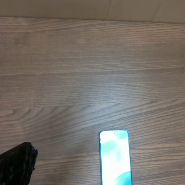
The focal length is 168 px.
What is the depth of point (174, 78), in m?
0.513
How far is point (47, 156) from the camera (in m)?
0.396
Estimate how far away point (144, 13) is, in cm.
49.9
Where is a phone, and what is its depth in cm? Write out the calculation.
Position in the image: (115, 159)
Edges: (100, 158), (130, 157)
Size in pixels = √((130 − 100)² + (158 − 157)²) = 30 px
True size ≈ 7.6 cm
Depth = focal length × true size / size in pixels = 168 × 7.6 / 30 = 42.6 cm
